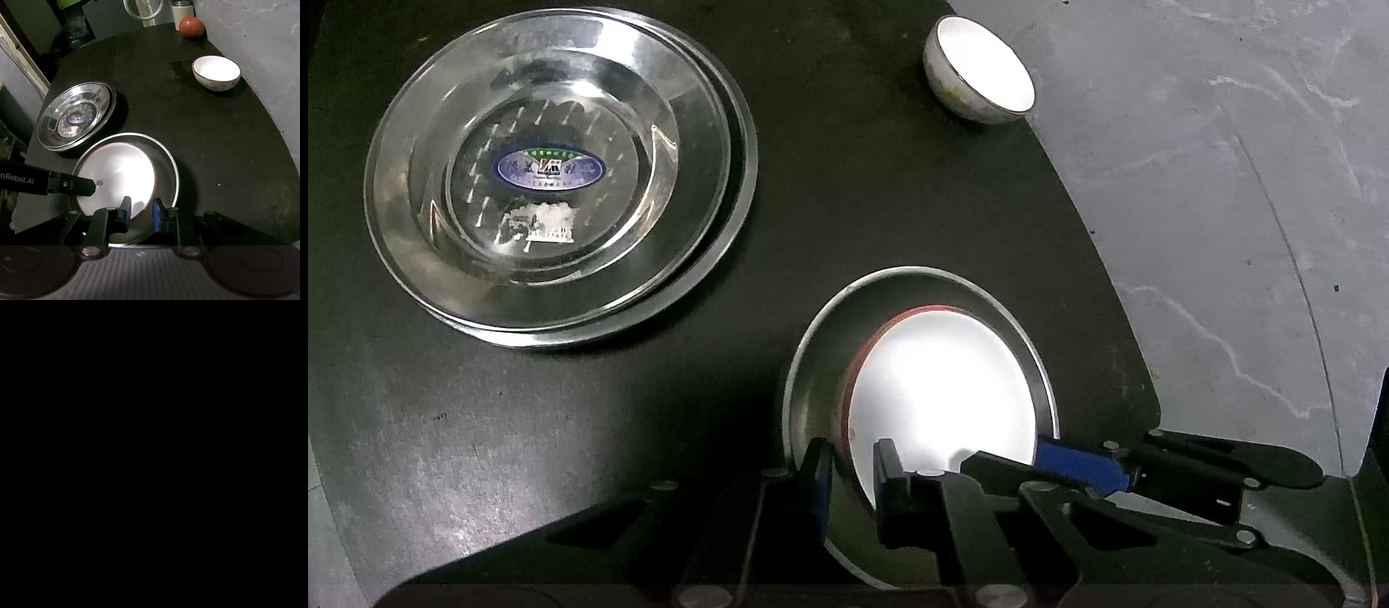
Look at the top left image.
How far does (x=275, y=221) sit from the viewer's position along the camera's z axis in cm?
15.6

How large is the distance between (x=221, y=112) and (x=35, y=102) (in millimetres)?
1185

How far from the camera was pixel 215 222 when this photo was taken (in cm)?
7.5

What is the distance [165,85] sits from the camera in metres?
0.313

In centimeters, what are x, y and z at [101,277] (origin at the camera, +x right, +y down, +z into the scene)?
(-1.4, 3.8, 3.9)

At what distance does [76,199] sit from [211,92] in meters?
0.270

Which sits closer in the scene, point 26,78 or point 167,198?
point 167,198

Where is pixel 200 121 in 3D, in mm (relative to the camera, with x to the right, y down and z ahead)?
(78, -45, 254)

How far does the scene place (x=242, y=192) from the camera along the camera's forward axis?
7.35 inches

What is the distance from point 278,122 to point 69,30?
201.6 centimetres

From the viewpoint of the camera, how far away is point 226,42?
30.4cm

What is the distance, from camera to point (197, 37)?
0.396 meters

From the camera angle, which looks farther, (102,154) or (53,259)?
(102,154)

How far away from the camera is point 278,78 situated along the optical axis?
18.3cm

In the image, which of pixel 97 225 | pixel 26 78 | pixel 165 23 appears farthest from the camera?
pixel 26 78

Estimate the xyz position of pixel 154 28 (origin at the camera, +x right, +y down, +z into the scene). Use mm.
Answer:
(20, -431, 494)

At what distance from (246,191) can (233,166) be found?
0.125ft

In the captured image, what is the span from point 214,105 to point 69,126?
0.867 feet

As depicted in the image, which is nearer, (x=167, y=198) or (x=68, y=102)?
(x=167, y=198)

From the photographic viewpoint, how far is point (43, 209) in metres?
0.232

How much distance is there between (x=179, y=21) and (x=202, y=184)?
493mm

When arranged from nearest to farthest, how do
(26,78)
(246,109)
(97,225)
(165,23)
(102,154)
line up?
1. (97,225)
2. (102,154)
3. (246,109)
4. (165,23)
5. (26,78)

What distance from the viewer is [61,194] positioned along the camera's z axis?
240 mm
